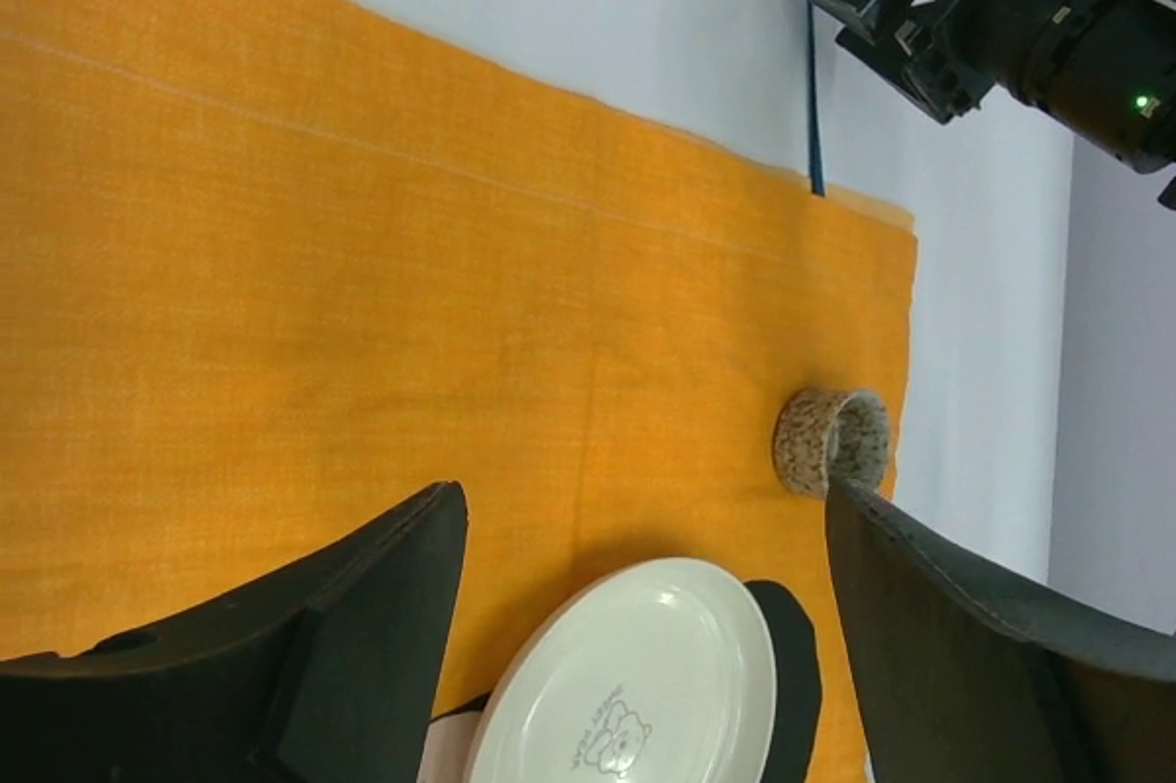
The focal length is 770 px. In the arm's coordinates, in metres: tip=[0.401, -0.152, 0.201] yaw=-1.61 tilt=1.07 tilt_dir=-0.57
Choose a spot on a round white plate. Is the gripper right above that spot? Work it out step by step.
Round white plate: pixel (625, 729)
Where the gripper would land: (320, 448)
Gap right in the picture ≈ 0.154 m
Gap up in the picture ≈ -0.154 m
Picture right, in the arm's axes = (cos(yaw), sin(yaw)) = (cos(-1.61), sin(-1.61)) = (-0.039, -0.999)
Picture up, in the arm's axes = (-sin(yaw), cos(yaw)) = (0.999, -0.039)
Move = gap right * picture right + gap up * picture up = 0.154 * (-0.039, -0.999) + (-0.154) * (0.999, -0.039) = (-0.160, -0.148) m
New position = tip + move = (0.401, -0.152) + (-0.160, -0.148) = (0.241, -0.300) m
Distance to move = sqrt((-0.160)^2 + (-0.148)^2) = 0.218 m
Lined up (within 0.02 m)? 0.218 >= 0.02, so no
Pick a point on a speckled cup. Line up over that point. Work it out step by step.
Speckled cup: pixel (809, 450)
Where the gripper would land: (320, 448)
Gap right in the picture ≈ 0.265 m
Gap up in the picture ≈ -0.015 m
Picture right, in the arm's axes = (cos(yaw), sin(yaw)) = (cos(-1.61), sin(-1.61)) = (-0.039, -0.999)
Picture up, in the arm's axes = (-sin(yaw), cos(yaw)) = (0.999, -0.039)
Move = gap right * picture right + gap up * picture up = 0.265 * (-0.039, -0.999) + (-0.015) * (0.999, -0.039) = (-0.025, -0.264) m
New position = tip + move = (0.401, -0.152) + (-0.025, -0.264) = (0.376, -0.416) m
Distance to move = sqrt((-0.025)^2 + (-0.264)^2) = 0.265 m
Lined up to begin with (within 0.02 m)? 0.265 >= 0.02, so no
